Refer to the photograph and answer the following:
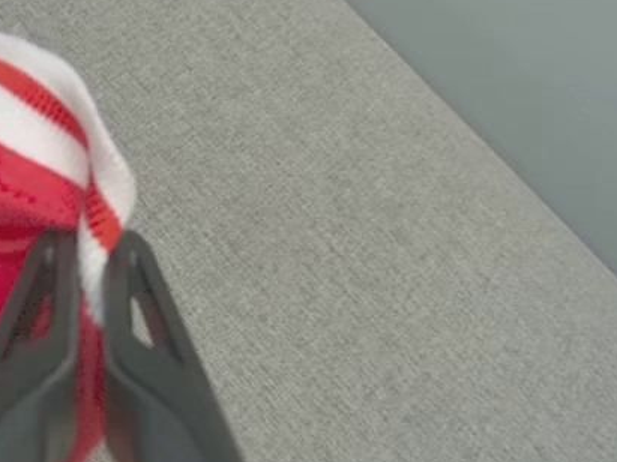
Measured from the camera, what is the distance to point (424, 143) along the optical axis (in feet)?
1.08

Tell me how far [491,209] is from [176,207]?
0.14 metres

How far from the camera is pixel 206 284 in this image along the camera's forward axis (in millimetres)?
249

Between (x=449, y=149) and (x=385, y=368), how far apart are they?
4.17 inches

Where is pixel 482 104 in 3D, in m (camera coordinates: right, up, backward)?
(0.113, 0.088, -0.562)

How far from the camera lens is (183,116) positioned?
266mm

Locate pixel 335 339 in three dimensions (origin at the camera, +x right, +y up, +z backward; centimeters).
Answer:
(0.8, -3.7, -26.9)

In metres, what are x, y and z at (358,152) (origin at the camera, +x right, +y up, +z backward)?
(0.018, 0.031, -0.306)

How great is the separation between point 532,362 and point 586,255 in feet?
0.24

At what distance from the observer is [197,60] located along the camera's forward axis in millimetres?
278

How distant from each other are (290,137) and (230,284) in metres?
0.07

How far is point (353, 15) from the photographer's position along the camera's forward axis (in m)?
0.34

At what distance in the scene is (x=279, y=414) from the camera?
0.25 m

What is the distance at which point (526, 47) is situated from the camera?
51.9 cm

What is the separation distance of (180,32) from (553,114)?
324mm

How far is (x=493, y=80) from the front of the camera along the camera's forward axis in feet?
1.79

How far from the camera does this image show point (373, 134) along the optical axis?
315 millimetres
